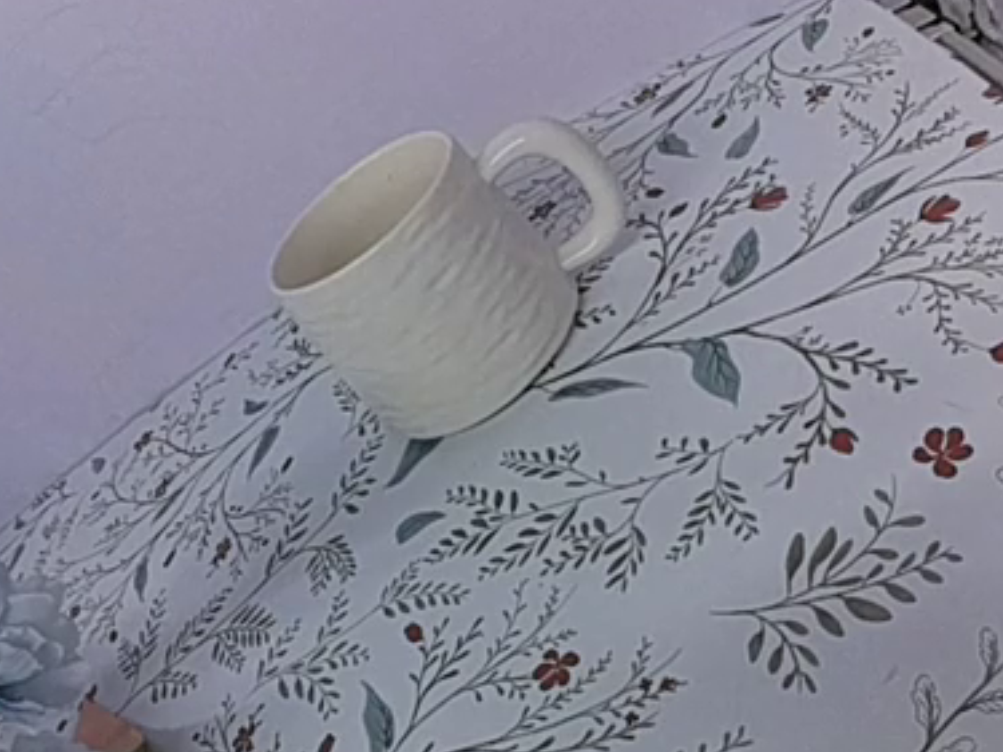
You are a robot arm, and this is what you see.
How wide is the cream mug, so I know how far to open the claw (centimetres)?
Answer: about 12.6 centimetres
